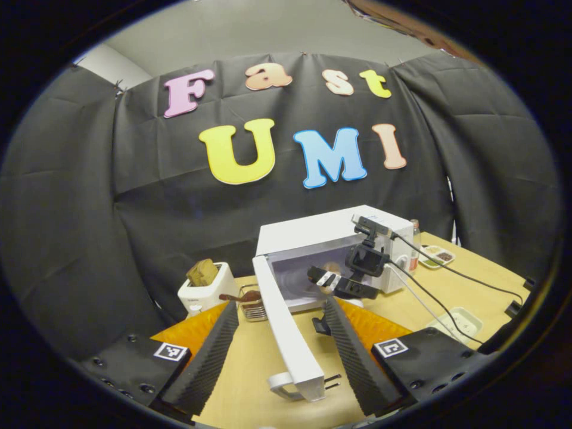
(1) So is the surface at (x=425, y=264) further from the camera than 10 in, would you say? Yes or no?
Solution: Yes.
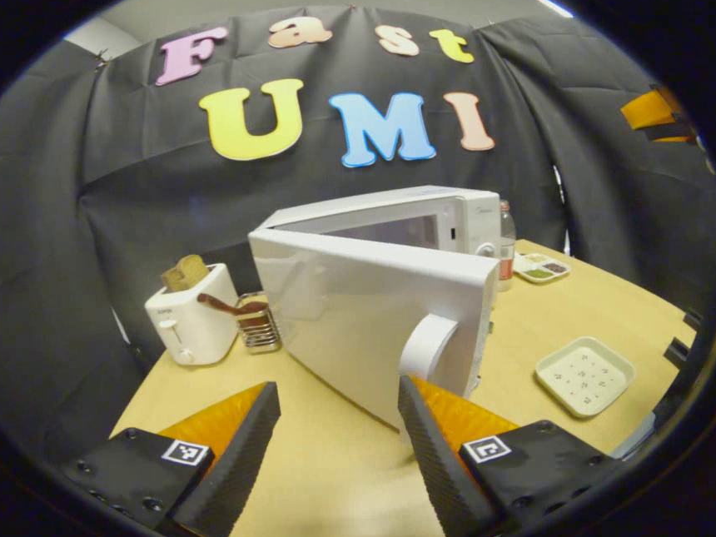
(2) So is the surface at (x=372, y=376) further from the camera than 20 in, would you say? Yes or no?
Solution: No.
